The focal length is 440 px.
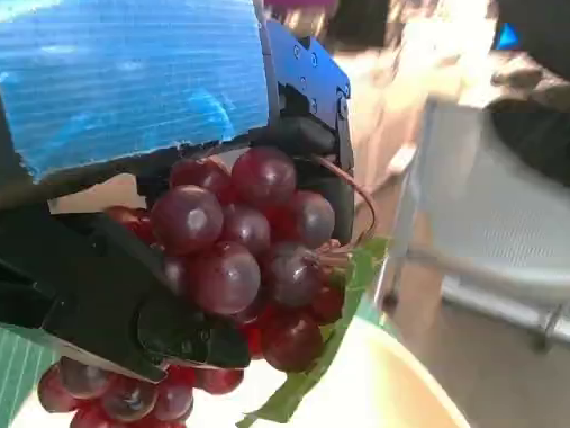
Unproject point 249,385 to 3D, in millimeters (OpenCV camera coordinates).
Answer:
(-26, 122, 309)

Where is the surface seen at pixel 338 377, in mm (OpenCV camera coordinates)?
(37, 113, 301)

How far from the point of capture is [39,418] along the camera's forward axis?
21.9cm

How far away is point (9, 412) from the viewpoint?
0.291m

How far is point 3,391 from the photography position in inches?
12.04

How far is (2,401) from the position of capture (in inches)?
11.76

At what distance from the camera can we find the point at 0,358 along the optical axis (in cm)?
33.4

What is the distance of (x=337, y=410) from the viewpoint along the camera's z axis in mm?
298

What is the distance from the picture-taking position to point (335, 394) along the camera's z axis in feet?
0.989

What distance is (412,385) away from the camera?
0.892ft

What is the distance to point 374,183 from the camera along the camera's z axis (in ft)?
7.087

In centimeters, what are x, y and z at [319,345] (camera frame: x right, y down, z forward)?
(1.0, 3.6, 12.2)
